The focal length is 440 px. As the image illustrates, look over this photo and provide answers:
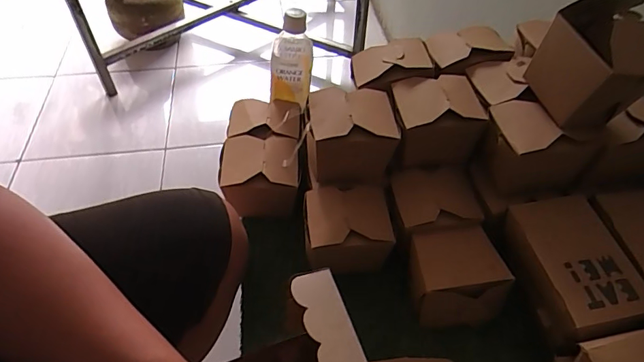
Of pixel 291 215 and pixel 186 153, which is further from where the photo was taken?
pixel 186 153

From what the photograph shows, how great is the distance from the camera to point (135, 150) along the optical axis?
1.33 metres

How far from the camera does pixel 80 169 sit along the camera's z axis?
131.9 cm

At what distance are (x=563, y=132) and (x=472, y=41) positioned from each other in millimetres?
183

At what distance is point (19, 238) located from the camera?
1.039 feet

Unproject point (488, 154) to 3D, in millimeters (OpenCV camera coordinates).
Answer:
(202, -33, 537)

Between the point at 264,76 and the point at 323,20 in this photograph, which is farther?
the point at 323,20

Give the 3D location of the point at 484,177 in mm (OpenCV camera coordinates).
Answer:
(204, -5, 556)

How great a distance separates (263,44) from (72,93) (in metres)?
0.70

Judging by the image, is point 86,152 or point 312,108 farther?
point 86,152

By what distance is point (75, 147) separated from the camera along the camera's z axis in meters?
1.32

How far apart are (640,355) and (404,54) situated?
15.78 inches

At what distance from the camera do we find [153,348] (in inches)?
12.44

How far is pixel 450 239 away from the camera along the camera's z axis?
51.7 cm

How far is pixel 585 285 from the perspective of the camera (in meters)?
0.44

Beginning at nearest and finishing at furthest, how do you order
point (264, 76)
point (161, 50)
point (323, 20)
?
point (161, 50), point (264, 76), point (323, 20)

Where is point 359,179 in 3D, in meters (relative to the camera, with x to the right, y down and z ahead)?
(0.047, -0.001, 0.555)

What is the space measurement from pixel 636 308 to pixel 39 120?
1561mm

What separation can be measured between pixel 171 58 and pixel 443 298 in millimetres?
1407

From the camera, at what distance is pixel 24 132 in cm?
136.7

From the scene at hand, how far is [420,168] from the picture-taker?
0.56 m

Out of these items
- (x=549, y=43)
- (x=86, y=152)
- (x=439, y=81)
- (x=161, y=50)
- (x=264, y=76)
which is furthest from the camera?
(x=264, y=76)

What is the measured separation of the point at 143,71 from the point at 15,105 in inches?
16.05
